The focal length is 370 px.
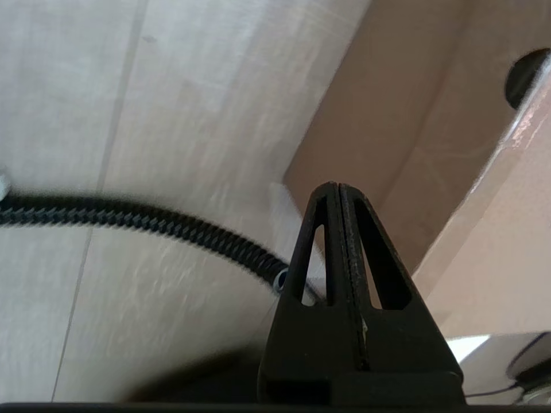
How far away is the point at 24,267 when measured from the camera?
0.329 meters

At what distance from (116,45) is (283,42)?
0.110 m

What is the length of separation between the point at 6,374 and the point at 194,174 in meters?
0.294

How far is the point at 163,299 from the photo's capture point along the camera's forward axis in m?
0.400

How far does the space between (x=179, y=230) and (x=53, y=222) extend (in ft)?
0.288

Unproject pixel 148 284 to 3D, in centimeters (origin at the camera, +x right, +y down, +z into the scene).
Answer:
(-12.6, 7.8, 38.3)

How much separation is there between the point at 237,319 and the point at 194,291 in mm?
77

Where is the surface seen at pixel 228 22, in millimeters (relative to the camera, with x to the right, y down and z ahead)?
(-31, -122, 251)

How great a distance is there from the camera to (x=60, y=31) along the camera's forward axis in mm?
229

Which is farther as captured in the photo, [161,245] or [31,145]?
[161,245]

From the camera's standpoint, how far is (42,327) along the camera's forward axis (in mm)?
375

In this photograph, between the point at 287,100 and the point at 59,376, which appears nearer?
the point at 287,100

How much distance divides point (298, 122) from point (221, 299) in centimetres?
22.3

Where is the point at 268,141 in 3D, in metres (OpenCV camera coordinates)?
(-0.005, -0.055, 0.319)

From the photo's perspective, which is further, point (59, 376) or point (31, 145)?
point (59, 376)

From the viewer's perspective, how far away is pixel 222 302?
0.429 m

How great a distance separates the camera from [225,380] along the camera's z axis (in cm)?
42.2

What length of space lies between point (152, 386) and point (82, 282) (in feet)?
0.644

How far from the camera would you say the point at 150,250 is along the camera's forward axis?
35.8 centimetres

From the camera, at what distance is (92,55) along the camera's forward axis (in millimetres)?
241

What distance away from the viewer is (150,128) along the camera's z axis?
0.283 meters
